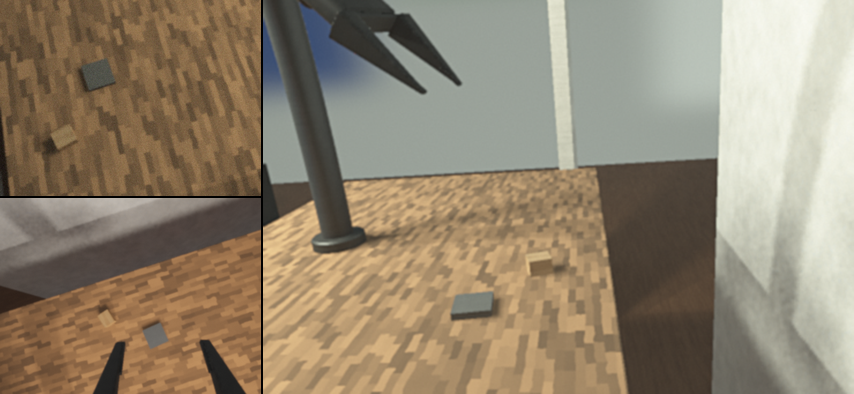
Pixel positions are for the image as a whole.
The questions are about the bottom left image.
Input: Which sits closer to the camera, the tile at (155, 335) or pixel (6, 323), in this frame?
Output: tile at (155, 335)
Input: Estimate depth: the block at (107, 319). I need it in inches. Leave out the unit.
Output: 16.0
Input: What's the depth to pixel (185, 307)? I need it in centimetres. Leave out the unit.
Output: 40.6
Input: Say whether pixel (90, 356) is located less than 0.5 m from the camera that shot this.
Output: Yes
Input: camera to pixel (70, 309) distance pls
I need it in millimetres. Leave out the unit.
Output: 451
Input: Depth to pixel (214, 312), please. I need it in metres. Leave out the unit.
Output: 0.392
